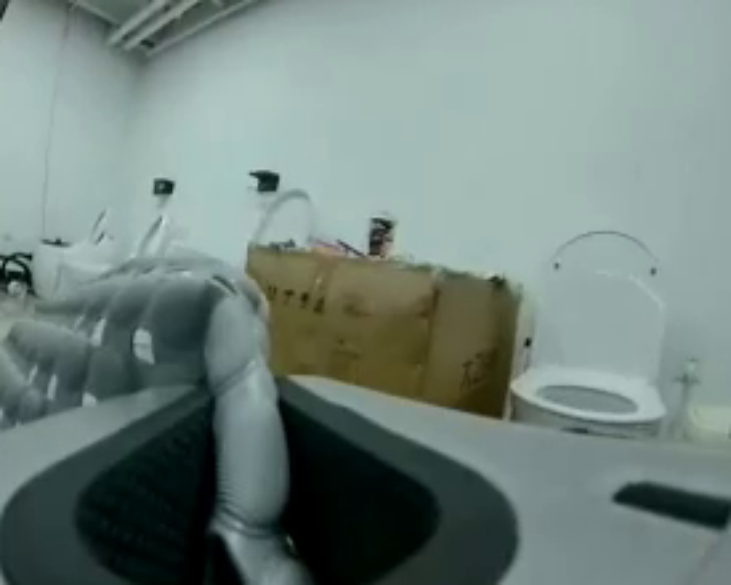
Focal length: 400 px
1. i need the depth for the spot at column 314, row 269
Around 3.1 feet.
2. Of the two, the spot at column 469, row 336 and the spot at column 312, row 11, which one is farther back?
The spot at column 312, row 11.
3. From the camera, how far is the spot at column 245, row 152?
Around 7.9 feet.
